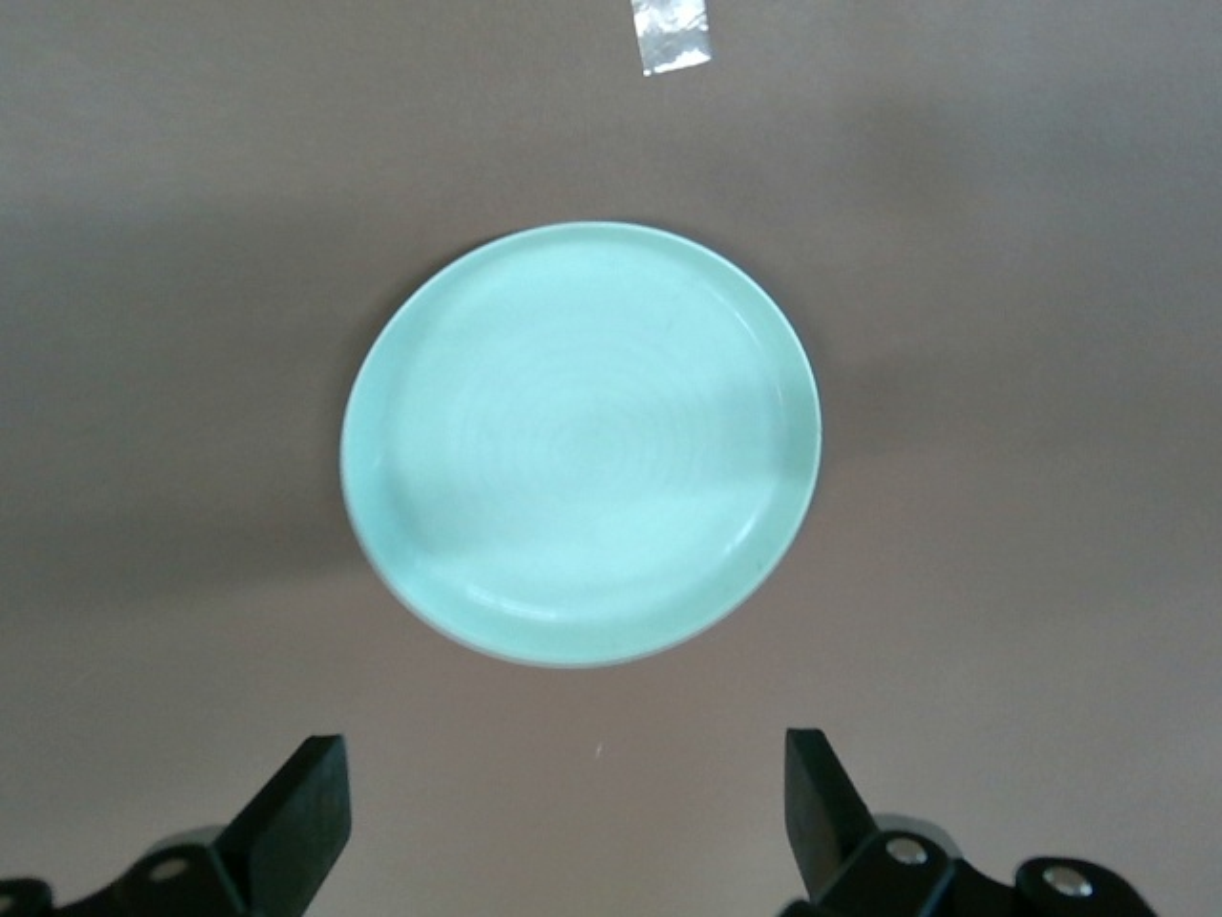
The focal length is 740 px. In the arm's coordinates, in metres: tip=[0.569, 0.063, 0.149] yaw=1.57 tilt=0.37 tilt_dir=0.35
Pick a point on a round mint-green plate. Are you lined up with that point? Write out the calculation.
Round mint-green plate: pixel (579, 449)
Spot straight below the gripper: (538, 465)
Gap right in the image ≈ 0.017 m
Gap up in the image ≈ 0.005 m
Image right, in the arm's axes = (cos(yaw), sin(yaw)) = (cos(1.57), sin(1.57)) = (0.001, 1.000)
Image up, in the arm's axes = (-sin(yaw), cos(yaw)) = (-1.000, 0.001)
Move = gap right * image right + gap up * image up = 0.017 * (0.001, 1.000) + 0.005 * (-1.000, 0.001) = (-0.005, 0.017) m
Target = tip + move = (0.569, 0.063) + (-0.005, 0.017) = (0.564, 0.080) m
Length of the move = sqrt((-0.005)^2 + 0.017^2) = 0.018 m
Lined up (within 0.02 m)? 0.018 < 0.02, so yes
